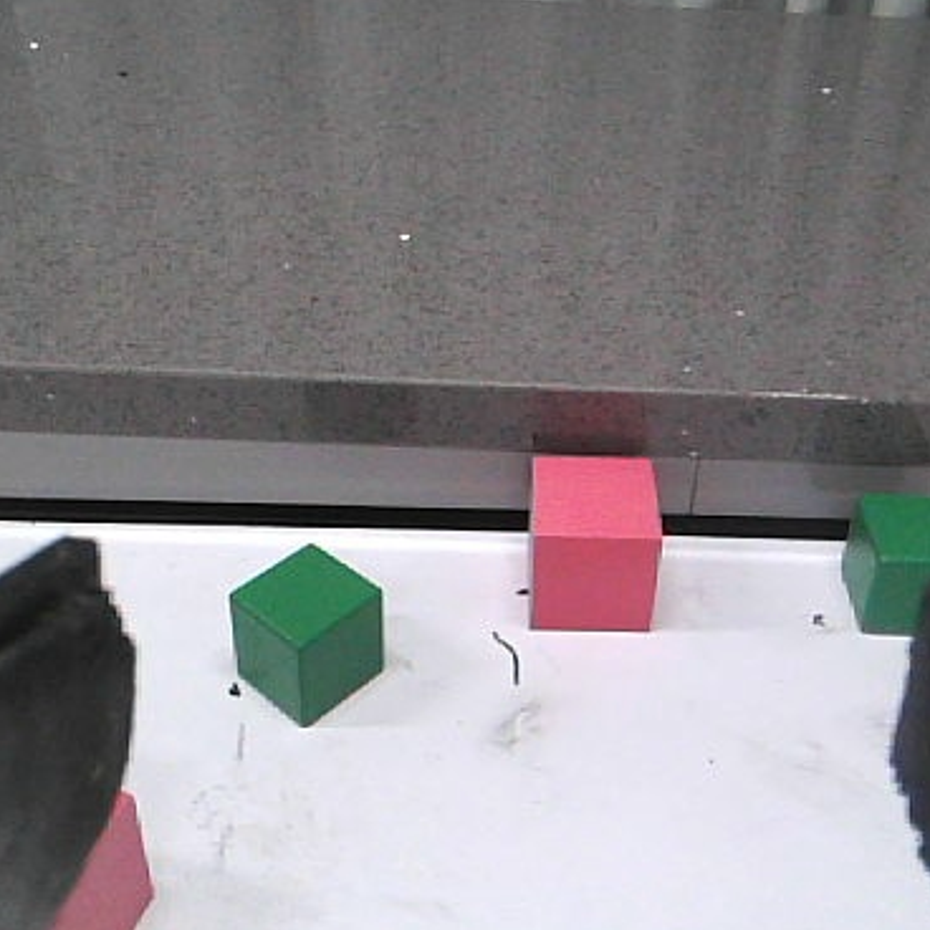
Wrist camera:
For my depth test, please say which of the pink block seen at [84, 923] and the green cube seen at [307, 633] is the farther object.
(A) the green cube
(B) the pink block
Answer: A
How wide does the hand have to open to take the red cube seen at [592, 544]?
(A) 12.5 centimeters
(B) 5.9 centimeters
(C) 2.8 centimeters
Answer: B
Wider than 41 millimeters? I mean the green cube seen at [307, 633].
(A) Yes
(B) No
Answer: A
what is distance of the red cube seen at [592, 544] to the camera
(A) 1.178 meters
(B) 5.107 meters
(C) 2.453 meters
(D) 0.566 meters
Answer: D
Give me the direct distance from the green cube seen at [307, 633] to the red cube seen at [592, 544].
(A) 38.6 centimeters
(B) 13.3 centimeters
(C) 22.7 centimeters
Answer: B
